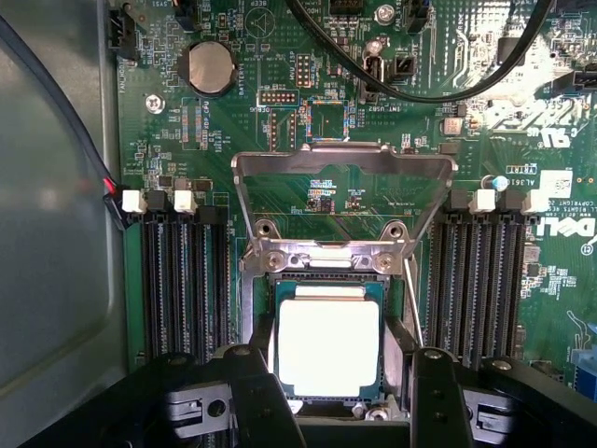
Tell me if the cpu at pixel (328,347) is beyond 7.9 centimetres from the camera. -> yes
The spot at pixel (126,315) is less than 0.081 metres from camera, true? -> no
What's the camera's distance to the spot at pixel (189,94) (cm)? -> ~15.6 centimetres
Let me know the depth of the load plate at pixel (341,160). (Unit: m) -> ~0.097 metres
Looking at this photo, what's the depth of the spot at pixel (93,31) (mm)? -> ~143 millimetres
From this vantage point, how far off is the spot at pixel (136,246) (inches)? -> ~6.3 inches
